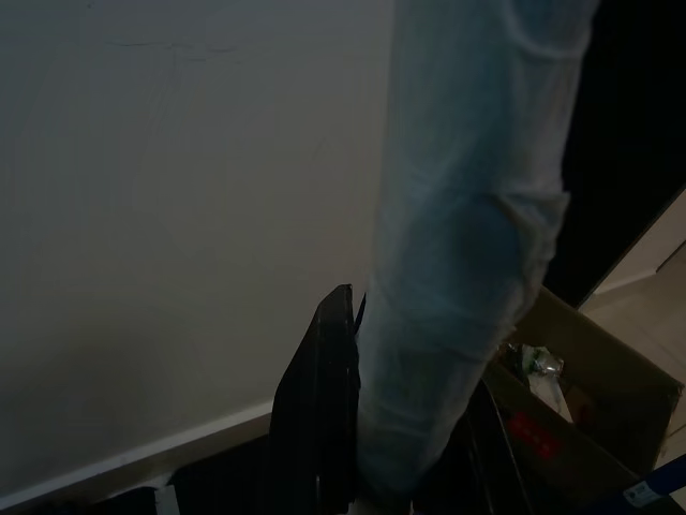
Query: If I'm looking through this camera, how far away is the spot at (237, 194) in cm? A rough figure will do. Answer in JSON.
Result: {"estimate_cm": 40}
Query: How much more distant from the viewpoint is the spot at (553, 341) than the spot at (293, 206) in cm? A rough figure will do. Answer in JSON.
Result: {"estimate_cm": 54}
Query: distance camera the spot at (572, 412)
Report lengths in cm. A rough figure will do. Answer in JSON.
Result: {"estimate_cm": 92}
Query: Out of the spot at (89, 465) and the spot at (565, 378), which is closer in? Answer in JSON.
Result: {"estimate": "spot at (89, 465)"}
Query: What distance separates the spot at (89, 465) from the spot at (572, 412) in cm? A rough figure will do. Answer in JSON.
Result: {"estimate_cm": 89}
